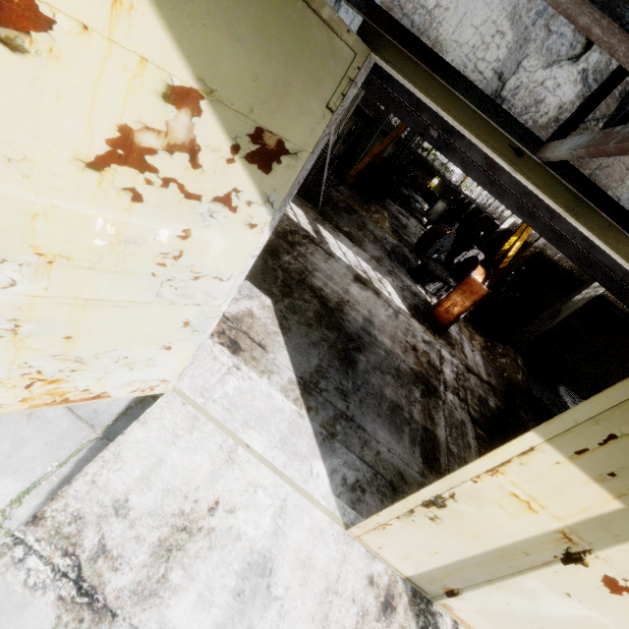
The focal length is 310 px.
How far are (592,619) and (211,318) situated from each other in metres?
4.96

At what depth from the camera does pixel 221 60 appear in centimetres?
163

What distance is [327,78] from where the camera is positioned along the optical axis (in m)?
1.93

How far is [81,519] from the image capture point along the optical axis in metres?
2.88

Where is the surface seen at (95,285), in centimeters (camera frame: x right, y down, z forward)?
(-158, -21, 228)

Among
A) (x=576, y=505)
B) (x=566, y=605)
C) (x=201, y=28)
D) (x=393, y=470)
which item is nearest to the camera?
(x=201, y=28)

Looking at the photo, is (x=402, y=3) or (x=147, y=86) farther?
(x=402, y=3)

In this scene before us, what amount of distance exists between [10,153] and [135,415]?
318 centimetres

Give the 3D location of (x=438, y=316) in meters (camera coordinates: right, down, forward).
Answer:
(4.11, 0.08, 10.39)

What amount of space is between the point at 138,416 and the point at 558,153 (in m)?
4.58

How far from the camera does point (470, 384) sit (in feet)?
30.8

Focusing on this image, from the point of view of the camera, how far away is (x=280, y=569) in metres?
3.38

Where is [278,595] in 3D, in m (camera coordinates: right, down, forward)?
(-0.37, 2.90, 3.25)

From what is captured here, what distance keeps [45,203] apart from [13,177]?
176 mm

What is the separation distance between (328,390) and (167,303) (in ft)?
11.6

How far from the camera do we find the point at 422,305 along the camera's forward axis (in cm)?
1203

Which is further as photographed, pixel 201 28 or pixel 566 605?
pixel 566 605

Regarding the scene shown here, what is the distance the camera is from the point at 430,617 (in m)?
3.83

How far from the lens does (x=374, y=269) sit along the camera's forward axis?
464 inches

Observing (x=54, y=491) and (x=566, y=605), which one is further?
(x=566, y=605)

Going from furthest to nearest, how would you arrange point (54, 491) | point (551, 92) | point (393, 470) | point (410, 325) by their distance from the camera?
1. point (410, 325)
2. point (393, 470)
3. point (54, 491)
4. point (551, 92)

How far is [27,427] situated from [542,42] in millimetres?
5150

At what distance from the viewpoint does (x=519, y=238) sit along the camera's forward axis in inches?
742
